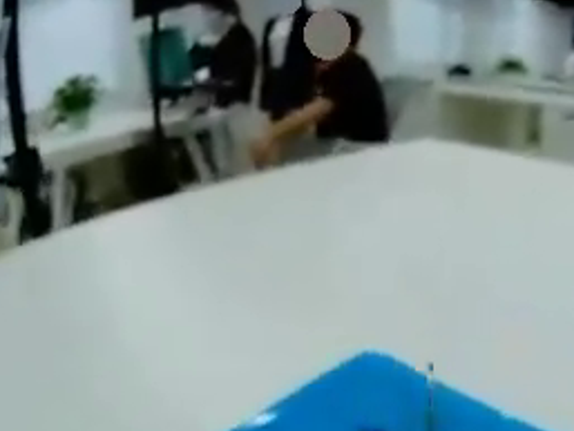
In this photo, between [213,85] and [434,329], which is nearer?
[434,329]

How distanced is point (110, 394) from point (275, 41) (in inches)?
90.50

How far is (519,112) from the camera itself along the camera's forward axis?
2.412 meters

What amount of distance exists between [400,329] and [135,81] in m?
3.949

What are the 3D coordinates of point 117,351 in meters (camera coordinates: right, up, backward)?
(-0.149, -0.108, -0.372)

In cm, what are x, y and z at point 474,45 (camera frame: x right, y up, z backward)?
(195.0, 192.4, -468.1)

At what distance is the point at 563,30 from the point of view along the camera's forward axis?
401.4cm

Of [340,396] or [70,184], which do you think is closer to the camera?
[340,396]

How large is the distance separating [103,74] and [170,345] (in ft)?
12.756

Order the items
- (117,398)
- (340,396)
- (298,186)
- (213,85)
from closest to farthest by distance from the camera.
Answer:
(340,396)
(117,398)
(298,186)
(213,85)

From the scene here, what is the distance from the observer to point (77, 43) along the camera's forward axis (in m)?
3.577

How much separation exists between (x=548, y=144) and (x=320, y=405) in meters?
2.371

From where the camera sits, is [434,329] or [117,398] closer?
[117,398]

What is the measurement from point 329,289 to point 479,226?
22.5 centimetres

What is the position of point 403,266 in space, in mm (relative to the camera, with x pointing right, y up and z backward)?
(115, -51, -458)

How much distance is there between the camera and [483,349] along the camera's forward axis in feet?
1.023

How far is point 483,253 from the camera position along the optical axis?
1.531 feet

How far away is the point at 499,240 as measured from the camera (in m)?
0.496

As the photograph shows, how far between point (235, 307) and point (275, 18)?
230.4 centimetres

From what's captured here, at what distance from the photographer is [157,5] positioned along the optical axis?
1818 millimetres

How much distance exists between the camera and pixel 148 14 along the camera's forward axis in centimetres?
184.7

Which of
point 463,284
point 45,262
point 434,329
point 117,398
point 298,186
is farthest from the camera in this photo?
point 298,186

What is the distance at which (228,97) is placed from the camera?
91.40 inches
